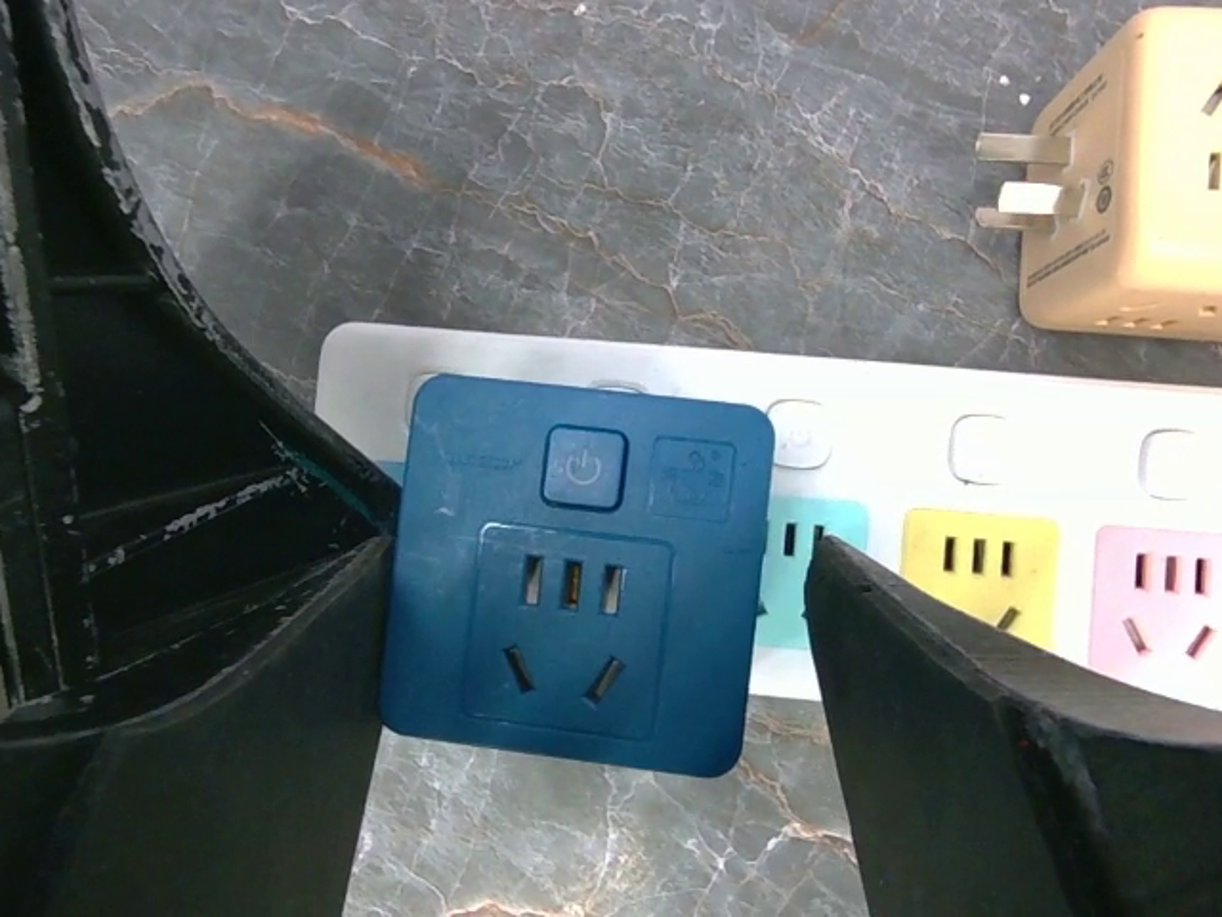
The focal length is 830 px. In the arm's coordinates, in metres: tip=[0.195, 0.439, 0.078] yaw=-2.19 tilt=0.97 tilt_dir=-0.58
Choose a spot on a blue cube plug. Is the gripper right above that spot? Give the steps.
Blue cube plug: at (571, 574)
Spot straight below the gripper: (603, 554)
Error right in the image ~ -0.003 m
Error up in the image ~ -0.002 m
Image right, in the arm's axes = (cos(yaw), sin(yaw)) = (cos(-2.19), sin(-2.19)) = (-0.580, -0.814)
Image up, in the arm's axes = (-sin(yaw), cos(yaw)) = (0.814, -0.580)
Move = error right * image right + error up * image up = -0.003 * (-0.580, -0.814) + (-0.002) * (0.814, -0.580) = (0.000, 0.004) m
New position = tip + move = (0.195, 0.439) + (0.000, 0.004) = (0.195, 0.443) m
Length of the move = sqrt(0.000**2 + 0.004**2) = 0.004 m
Lined up (within 0.02 m)? 0.004 < 0.02, so yes
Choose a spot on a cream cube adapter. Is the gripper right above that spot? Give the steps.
Cream cube adapter: at (1221, 172)
Spot straight below the gripper: (603, 554)
Error right in the image ~ 0.118 m
Error up in the image ~ 0.073 m
Image right, in the arm's axes = (cos(yaw), sin(yaw)) = (cos(-2.19), sin(-2.19)) = (-0.580, -0.814)
Image up, in the arm's axes = (-sin(yaw), cos(yaw)) = (0.814, -0.580)
Move = error right * image right + error up * image up = 0.118 * (-0.580, -0.814) + 0.073 * (0.814, -0.580) = (-0.009, -0.138) m
New position = tip + move = (0.195, 0.439) + (-0.009, -0.138) = (0.186, 0.301) m
Length of the move = sqrt((-0.009)**2 + (-0.138)**2) = 0.138 m
Lined up (within 0.02 m)? 0.138 >= 0.02, so no
